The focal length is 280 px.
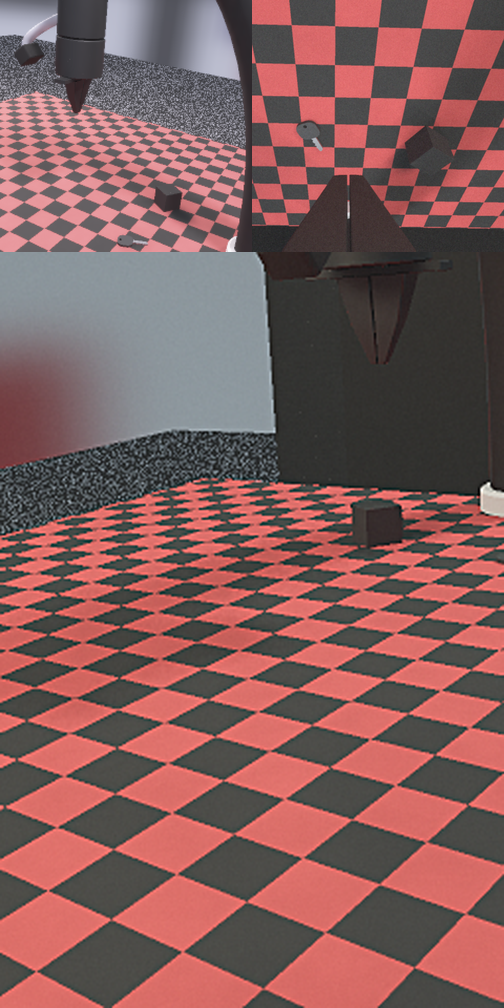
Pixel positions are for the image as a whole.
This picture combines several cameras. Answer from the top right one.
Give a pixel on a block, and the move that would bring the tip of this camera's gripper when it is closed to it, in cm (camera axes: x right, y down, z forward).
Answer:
[428, 150], offset (6.0, 0.5, 18.2)

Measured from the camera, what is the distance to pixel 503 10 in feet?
0.751

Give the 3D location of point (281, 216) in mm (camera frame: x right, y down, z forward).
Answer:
(-142, 133, 398)

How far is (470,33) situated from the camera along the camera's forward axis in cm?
23.8

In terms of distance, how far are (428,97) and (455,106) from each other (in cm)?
3.2

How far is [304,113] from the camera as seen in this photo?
0.276 meters

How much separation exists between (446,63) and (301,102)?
14.0 centimetres

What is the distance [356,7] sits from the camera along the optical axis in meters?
0.213

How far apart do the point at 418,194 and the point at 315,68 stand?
0.229 meters

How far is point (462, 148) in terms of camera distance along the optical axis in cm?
33.1

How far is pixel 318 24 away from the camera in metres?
0.218

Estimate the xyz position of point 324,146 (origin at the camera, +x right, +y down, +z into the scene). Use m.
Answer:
(-0.061, 0.023, 0.310)

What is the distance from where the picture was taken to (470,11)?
226mm

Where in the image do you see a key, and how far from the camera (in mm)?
[309,132], 289 mm

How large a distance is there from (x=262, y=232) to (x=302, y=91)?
2.016 feet

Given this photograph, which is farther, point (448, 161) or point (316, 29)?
point (448, 161)

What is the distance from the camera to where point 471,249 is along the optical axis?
0.772 m
